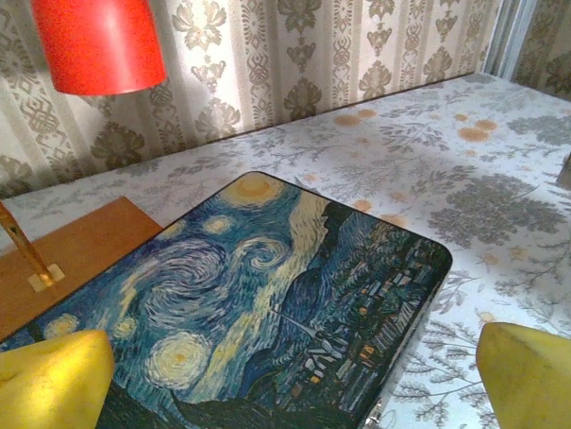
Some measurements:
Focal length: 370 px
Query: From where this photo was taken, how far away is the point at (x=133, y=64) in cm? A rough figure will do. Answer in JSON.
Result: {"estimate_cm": 26}
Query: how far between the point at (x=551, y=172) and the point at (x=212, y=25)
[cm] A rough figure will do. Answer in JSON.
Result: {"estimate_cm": 46}
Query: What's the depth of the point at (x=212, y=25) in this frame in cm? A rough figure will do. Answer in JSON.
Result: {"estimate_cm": 46}
